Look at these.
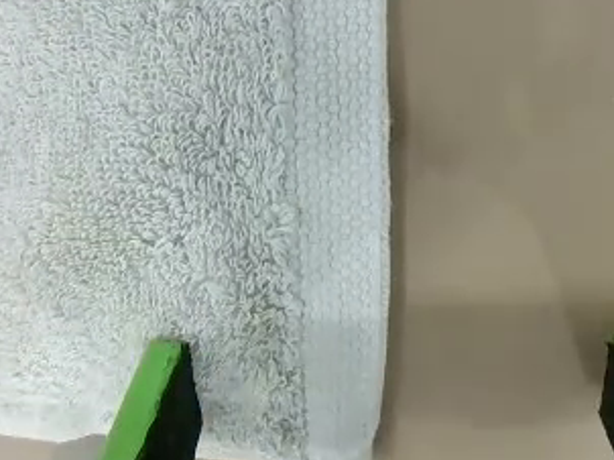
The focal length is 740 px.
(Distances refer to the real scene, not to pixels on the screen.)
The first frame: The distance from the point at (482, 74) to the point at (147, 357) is three inches.
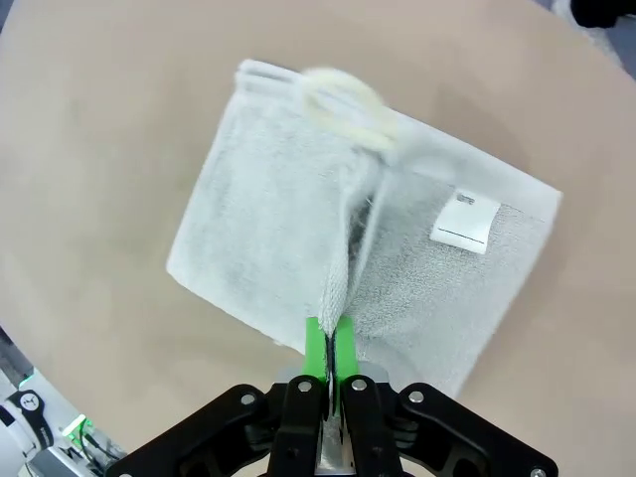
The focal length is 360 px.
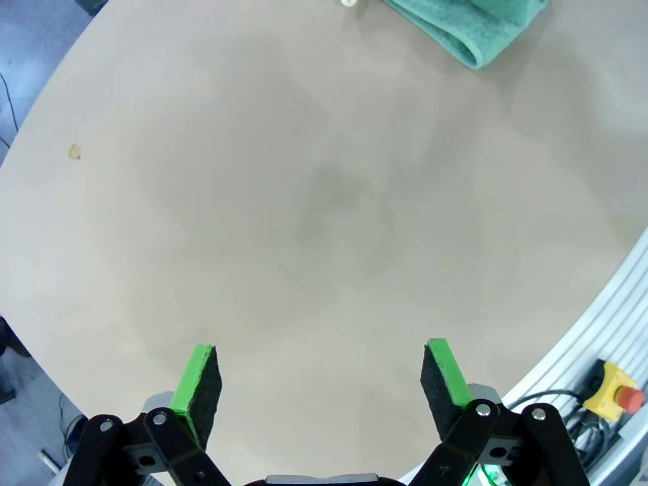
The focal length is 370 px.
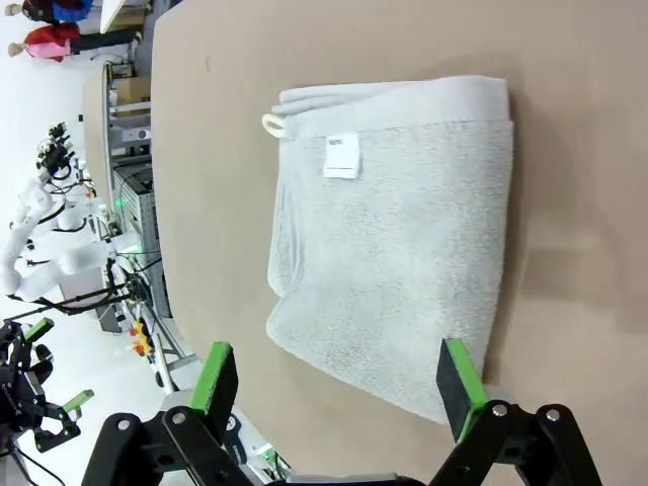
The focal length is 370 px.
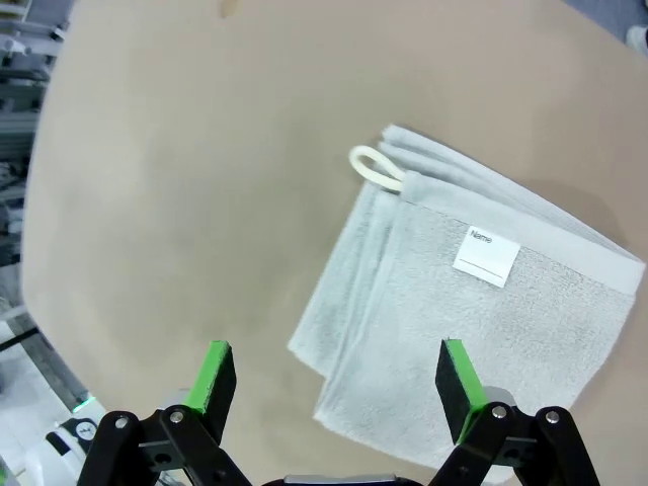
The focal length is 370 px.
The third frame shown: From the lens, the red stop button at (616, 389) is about sixteen inches away.
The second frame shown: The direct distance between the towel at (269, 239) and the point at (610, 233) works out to nine inches.
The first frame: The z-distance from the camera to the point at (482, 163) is five inches.
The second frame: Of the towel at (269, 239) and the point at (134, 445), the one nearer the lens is the towel at (269, 239).
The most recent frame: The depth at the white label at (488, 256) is eight inches.
